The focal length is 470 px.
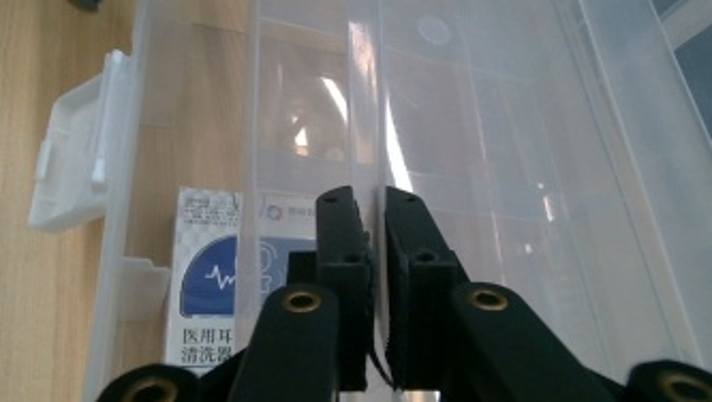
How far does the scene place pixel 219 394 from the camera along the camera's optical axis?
6.2 cm

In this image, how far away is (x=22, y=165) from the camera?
24.3 cm

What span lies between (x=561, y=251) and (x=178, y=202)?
0.184m

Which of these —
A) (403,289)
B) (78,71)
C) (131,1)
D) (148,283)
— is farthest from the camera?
(131,1)

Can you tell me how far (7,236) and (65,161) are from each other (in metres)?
0.070

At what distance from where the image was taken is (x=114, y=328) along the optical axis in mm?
153

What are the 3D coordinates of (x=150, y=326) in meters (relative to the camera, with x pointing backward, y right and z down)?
(-0.236, -0.107, 0.065)

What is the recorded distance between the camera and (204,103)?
1.006 ft

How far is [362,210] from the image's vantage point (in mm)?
108

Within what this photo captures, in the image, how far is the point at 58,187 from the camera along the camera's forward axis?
191mm

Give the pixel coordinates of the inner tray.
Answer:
(366, 75)

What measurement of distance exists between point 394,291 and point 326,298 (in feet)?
0.058

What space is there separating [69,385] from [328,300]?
0.208 m

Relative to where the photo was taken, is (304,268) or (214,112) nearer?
(304,268)

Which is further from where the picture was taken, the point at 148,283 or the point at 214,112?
the point at 214,112

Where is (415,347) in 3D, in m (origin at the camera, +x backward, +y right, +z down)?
(-0.079, 0.010, 0.024)

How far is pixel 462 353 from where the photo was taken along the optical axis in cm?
6.6

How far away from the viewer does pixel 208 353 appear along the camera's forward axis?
210mm
